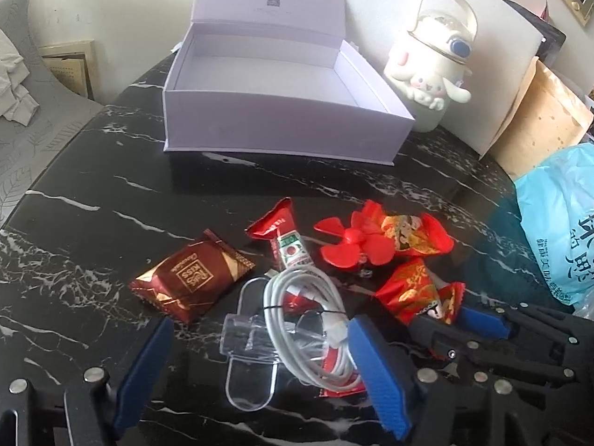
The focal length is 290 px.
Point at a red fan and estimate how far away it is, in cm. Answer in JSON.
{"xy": [363, 243], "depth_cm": 17.4}
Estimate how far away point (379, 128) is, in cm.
23.2
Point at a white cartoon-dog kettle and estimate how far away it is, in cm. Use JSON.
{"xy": [425, 68], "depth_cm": 23.8}
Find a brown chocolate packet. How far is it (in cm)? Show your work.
Pixel: (187, 283)
Endpoints: (175, 252), (212, 305)
Span in the image = √((212 − 175)² + (305 − 252)²) = 65 px
Actual span ≈ 3.8 cm
Depth = focal length × actual span ÷ span in the image = 290 × 3.8 ÷ 65 = 17.0 cm
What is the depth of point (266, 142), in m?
0.240
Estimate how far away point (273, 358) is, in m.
0.144
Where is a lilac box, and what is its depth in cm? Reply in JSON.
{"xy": [265, 74], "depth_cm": 33.5}
